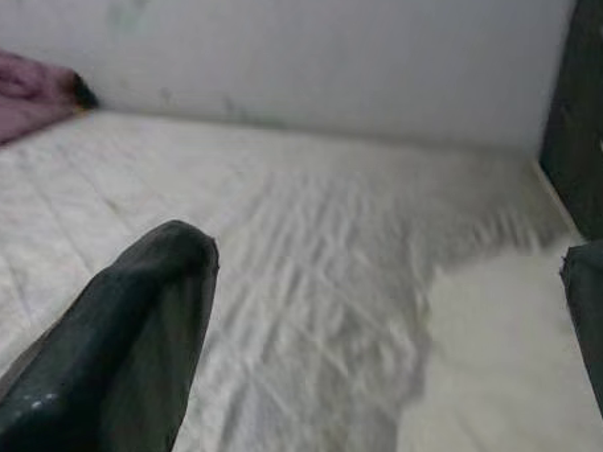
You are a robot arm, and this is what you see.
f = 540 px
Let me check the distance from point <345, 342> to the pillow at <520, 407>.
33.5 cm
From point <8, 276>, how far is point <590, 450>?
78.7 cm
Point <8, 276> is it farther from camera than the pillow at <520, 407>? True or false?
true
Tell me how far it is between point <509, 401> and point <284, 448>.
25.3 cm
Can you tell me which is farther away, point <284, 448> or point <345, 342>?
point <345, 342>
Determine the distance from point <534, 220> to point <85, 251>.
82.5 cm
Can you tell how far point <509, 401> is from the camera?
40.1 cm
Between point <590, 450> and point <85, 251>, which is at greater depth?
point <85, 251>
